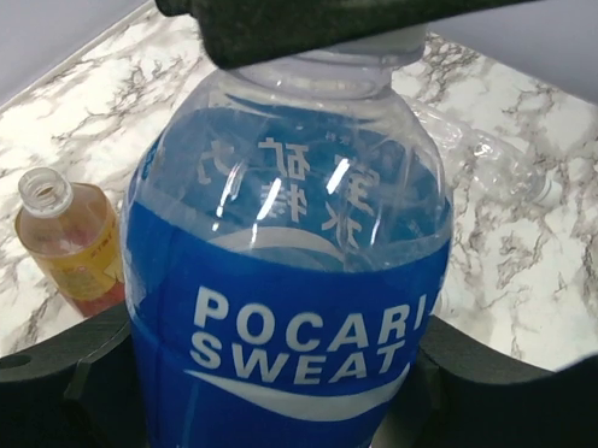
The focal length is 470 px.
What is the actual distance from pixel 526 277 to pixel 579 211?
121 mm

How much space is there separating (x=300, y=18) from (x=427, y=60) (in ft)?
2.200

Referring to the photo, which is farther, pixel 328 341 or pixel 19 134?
pixel 19 134

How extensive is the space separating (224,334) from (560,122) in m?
0.667

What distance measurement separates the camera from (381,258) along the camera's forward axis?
2.62 inches

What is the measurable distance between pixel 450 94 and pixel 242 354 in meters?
0.628

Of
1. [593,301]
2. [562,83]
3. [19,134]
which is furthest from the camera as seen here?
[562,83]

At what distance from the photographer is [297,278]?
0.062 meters

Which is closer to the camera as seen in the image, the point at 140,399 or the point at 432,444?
the point at 432,444

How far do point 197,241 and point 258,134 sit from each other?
0.018 meters

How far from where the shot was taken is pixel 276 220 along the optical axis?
0.209 feet

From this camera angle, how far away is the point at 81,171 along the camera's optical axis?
526mm

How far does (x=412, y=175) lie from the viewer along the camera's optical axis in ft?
0.246

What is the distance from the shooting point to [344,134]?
0.231 feet

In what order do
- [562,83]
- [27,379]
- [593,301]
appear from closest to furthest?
[27,379]
[593,301]
[562,83]

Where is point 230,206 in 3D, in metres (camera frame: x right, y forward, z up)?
(-0.009, 0.064, 0.002)

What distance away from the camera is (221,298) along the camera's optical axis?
6.4cm

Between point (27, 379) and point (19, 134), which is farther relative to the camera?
point (19, 134)

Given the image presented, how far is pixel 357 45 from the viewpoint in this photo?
0.067 m

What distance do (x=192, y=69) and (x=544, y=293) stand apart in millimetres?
500

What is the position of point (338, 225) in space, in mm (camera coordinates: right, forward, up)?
(5, 66, 0)

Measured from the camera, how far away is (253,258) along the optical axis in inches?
2.43

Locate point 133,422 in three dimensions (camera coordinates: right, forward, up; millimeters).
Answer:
(-32, 91, -38)
